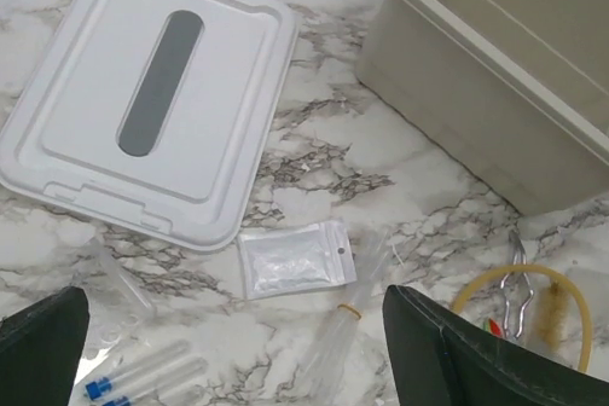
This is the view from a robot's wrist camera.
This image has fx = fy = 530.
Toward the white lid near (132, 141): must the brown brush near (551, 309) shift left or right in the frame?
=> Left
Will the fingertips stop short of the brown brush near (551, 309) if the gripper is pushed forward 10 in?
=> No
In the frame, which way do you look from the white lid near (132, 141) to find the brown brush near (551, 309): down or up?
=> Down
